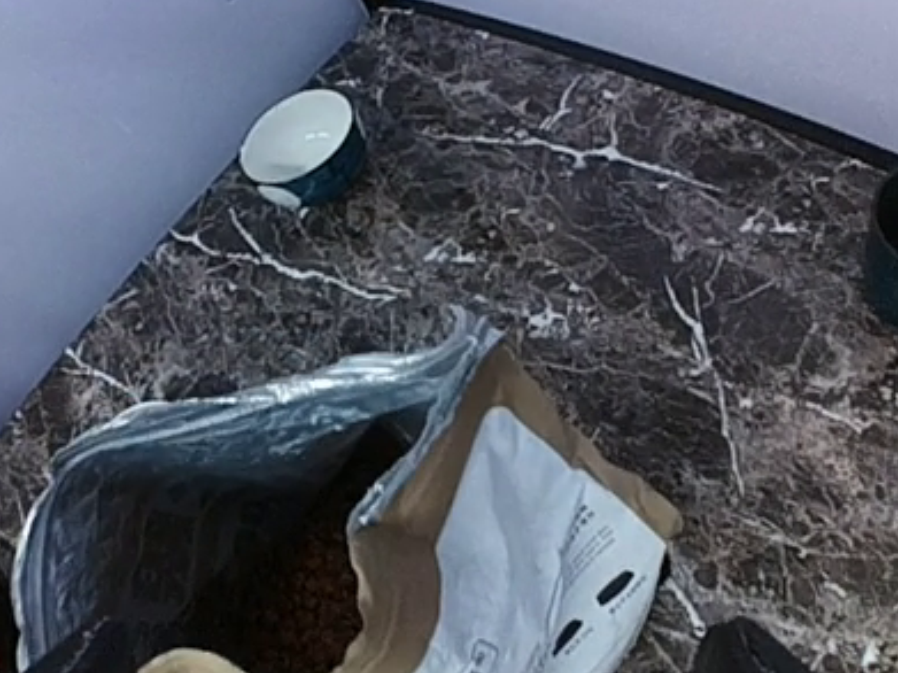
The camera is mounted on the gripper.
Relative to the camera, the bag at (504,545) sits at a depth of 23.8 cm.
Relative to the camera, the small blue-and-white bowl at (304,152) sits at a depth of 67.2 cm.
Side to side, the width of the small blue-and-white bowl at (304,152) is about 10.5 cm.
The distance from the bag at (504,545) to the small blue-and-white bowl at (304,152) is 48.8 cm.
